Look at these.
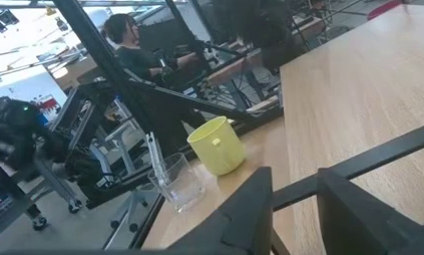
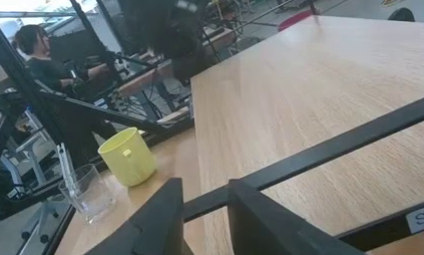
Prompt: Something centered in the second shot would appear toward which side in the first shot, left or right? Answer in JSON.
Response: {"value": "right"}

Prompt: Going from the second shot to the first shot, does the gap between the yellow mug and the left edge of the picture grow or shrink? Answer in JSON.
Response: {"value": "grow"}

